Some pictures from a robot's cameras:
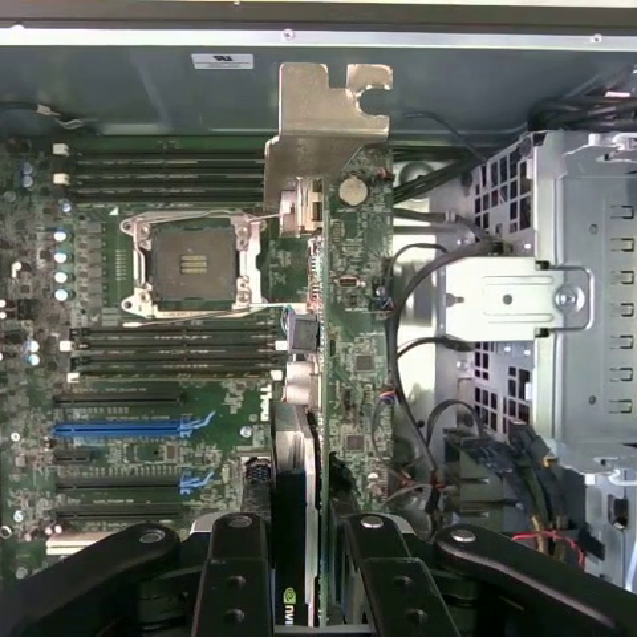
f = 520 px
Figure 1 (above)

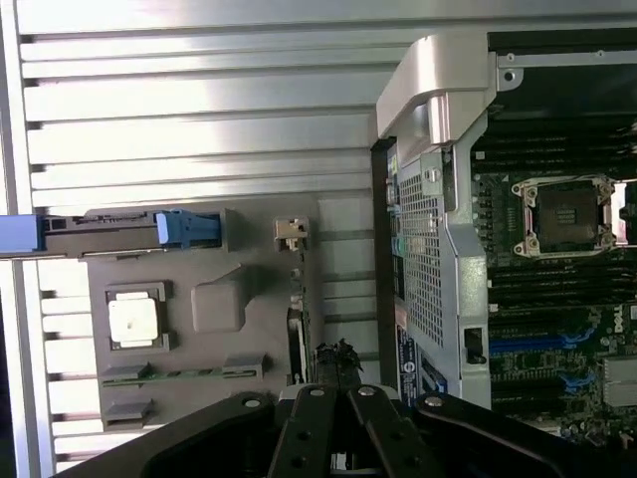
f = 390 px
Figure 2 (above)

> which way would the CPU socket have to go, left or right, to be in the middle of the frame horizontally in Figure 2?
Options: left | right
left
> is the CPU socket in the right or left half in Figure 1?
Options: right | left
left
